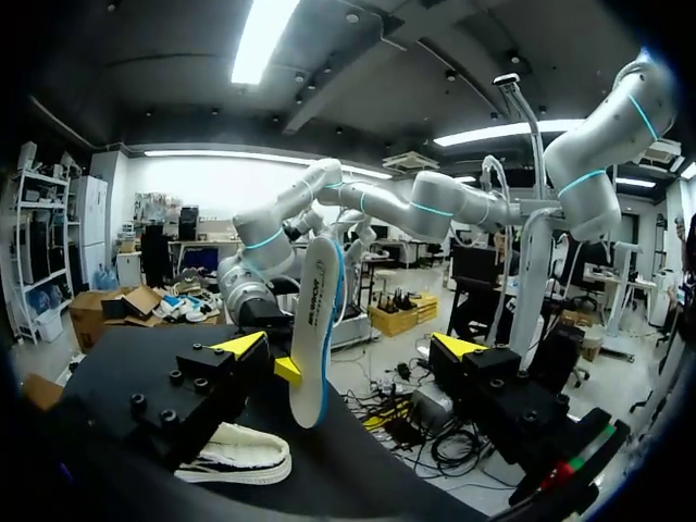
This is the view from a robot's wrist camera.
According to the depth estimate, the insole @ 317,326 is 0.22m from the camera.
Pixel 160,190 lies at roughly 3.30m from the camera.
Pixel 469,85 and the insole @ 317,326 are 3.90m apart.
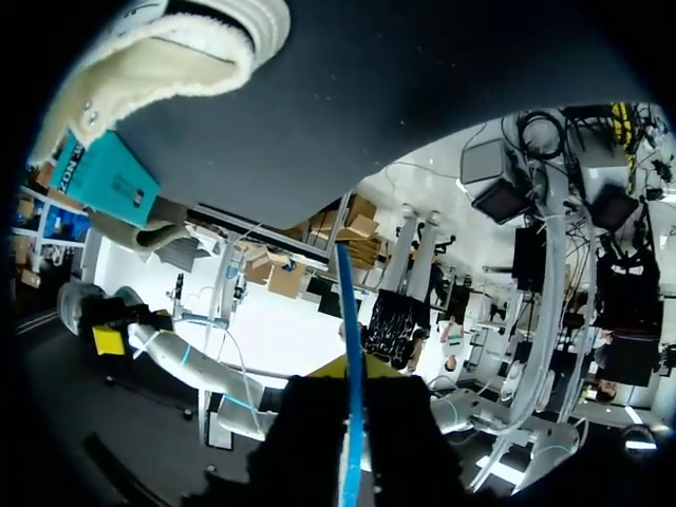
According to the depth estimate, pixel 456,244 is 2.31m from the camera.
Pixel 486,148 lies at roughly 0.72m from the camera.
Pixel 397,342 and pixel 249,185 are 1.63m apart.
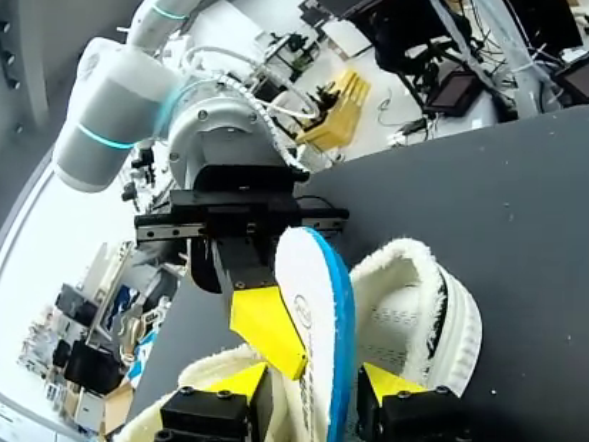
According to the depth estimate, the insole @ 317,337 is 0.10m from the camera.
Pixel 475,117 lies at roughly 0.85m from the camera.
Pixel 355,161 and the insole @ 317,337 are 0.27m apart.
